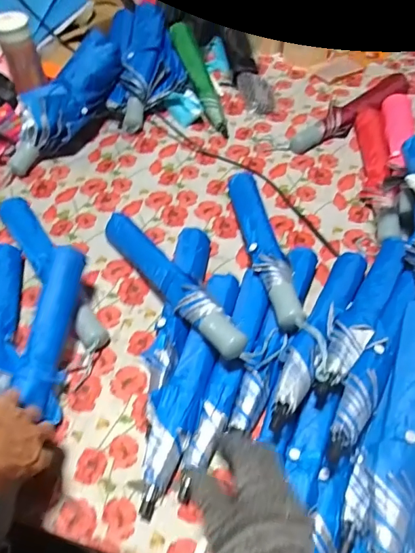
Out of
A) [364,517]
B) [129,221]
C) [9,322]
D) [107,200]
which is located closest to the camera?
[364,517]

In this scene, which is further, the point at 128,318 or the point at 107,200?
the point at 107,200

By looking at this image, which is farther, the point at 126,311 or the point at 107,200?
the point at 107,200

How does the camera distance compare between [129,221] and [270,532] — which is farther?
[129,221]

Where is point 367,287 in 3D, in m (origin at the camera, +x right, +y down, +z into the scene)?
(0.237, 0.017, 0.656)

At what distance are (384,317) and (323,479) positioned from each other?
228 millimetres

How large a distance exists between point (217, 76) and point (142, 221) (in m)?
0.532

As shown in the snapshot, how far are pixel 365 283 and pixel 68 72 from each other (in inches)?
29.40

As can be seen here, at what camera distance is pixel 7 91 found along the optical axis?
3.399ft

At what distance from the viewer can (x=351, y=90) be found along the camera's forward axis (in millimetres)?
1048

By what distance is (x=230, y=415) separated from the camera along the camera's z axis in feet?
1.837

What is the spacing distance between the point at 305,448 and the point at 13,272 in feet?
1.694

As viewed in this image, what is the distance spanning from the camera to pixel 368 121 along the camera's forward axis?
91.5 cm

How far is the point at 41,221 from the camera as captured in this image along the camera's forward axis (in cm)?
81.2

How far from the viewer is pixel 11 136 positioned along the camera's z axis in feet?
3.200

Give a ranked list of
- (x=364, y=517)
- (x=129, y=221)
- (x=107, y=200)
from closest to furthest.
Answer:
1. (x=364, y=517)
2. (x=129, y=221)
3. (x=107, y=200)

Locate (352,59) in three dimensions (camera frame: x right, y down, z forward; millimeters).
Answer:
(371, -554, 1123)

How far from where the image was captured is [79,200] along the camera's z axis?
0.856 metres

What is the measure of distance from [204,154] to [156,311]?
39.7 centimetres

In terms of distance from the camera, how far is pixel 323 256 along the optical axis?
2.475 ft

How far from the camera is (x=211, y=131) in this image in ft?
3.195

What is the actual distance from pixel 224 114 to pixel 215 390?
675mm

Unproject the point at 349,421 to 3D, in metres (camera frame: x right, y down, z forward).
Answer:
(0.158, 0.161, 0.491)
